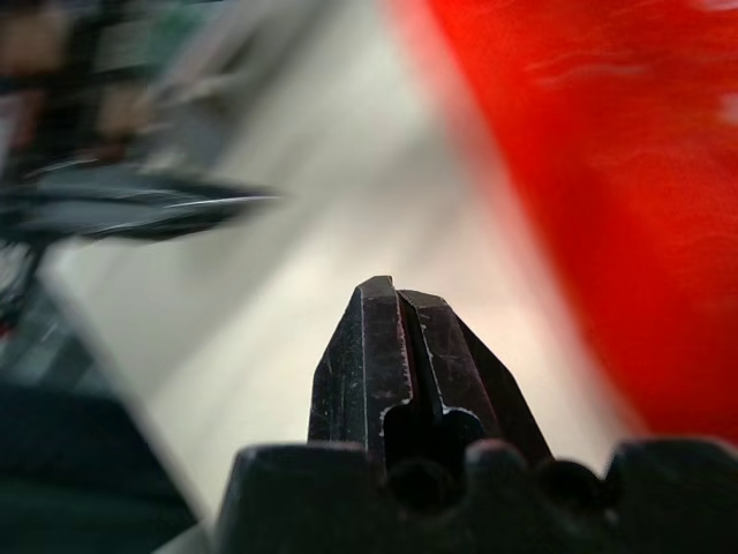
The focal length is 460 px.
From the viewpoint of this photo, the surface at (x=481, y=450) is two inches away.
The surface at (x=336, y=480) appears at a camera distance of two inches.
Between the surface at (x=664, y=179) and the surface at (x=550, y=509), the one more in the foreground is the surface at (x=550, y=509).
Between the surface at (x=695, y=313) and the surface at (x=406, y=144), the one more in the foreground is the surface at (x=695, y=313).
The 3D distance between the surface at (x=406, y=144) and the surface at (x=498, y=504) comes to nine inches.
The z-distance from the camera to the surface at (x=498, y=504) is two inches.
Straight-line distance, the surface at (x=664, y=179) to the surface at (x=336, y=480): seven inches.
